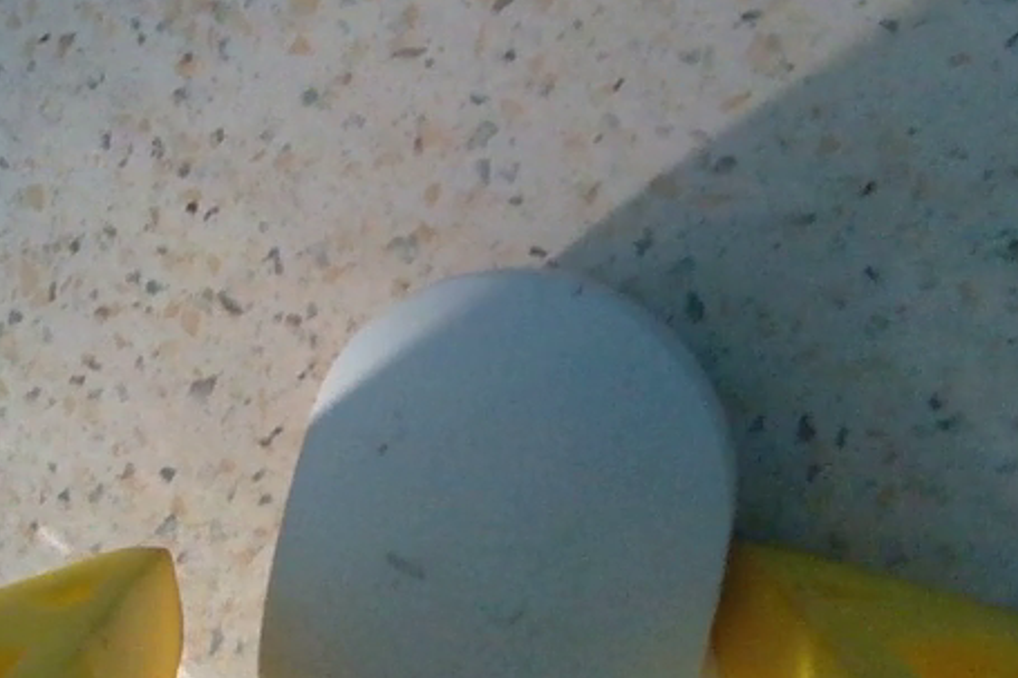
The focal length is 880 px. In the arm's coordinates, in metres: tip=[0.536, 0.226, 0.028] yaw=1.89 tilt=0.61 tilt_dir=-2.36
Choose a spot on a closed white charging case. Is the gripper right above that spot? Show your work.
Closed white charging case: at (497, 549)
Where the gripper would land: (445, 591)
Error right in the picture ≈ 0.010 m
Error up in the picture ≈ 0.008 m
Picture right, in the arm's axes = (cos(yaw), sin(yaw)) = (cos(1.89), sin(1.89)) = (-0.314, 0.949)
Picture up, in the arm's axes = (-sin(yaw), cos(yaw)) = (-0.949, -0.314)
Move = error right × picture right + error up × picture up = 0.010 × (-0.314, 0.949) + 0.008 × (-0.949, -0.314) = (-0.011, 0.007) m
New position = tip + move = (0.536, 0.226) + (-0.011, 0.007) = (0.525, 0.233) m
Length of the move = √((-0.011)² + 0.007²) = 0.013 m
Lined up (within 0.02 m)? 0.013 < 0.02, so yes
